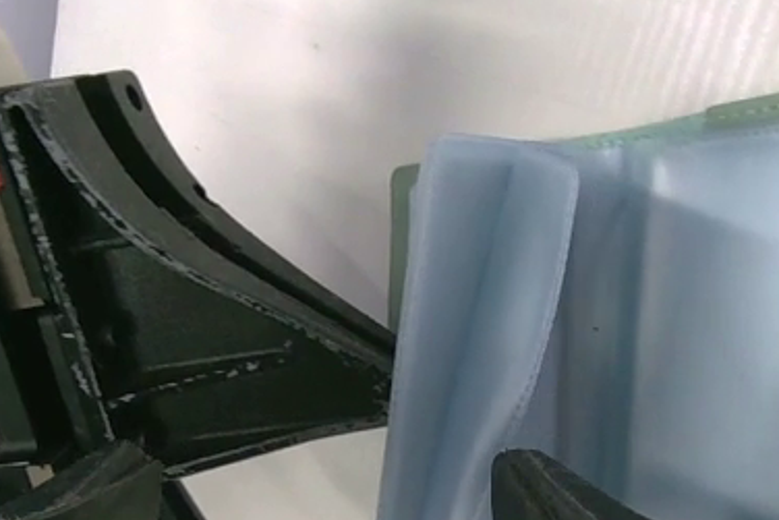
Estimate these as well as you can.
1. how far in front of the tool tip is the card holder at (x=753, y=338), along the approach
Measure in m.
Along the gripper's pointing direction, the card holder at (x=753, y=338) lies ahead of the fingertips by 0.021 meters.
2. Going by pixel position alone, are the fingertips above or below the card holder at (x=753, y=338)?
The fingertips appear below the card holder at (x=753, y=338) in the 2D image.
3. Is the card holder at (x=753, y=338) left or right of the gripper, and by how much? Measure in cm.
To be in line with the card holder at (x=753, y=338), the fingertips should slide 8.2 centimeters right.
